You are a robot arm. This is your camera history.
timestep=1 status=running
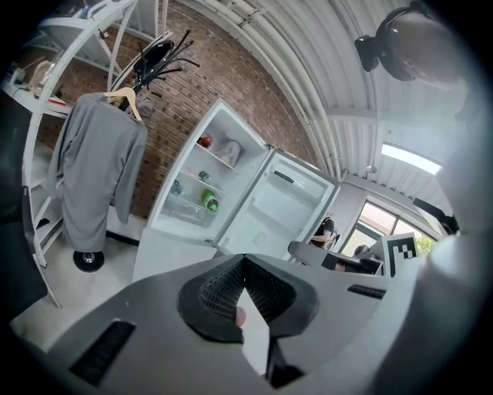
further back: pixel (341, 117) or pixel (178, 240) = pixel (341, 117)
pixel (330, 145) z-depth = 157.9 centimetres
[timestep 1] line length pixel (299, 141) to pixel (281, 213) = 160.7 centimetres
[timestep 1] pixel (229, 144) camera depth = 88.4 centimetres
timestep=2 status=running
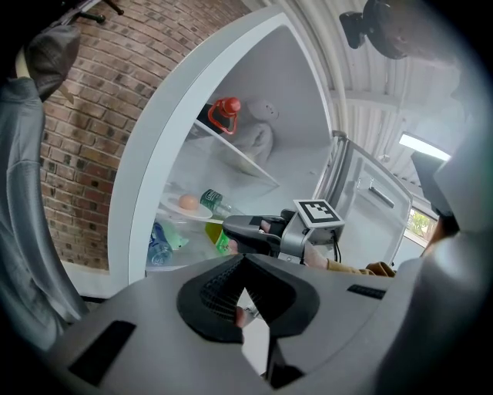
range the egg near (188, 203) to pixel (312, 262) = 28.8 centimetres
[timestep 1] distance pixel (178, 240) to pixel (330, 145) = 234.7 centimetres
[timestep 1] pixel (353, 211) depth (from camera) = 212.6 centimetres
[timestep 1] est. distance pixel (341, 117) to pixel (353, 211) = 211.3 centimetres
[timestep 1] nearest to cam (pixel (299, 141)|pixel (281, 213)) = pixel (281, 213)
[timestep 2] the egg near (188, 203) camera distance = 28.0 centimetres
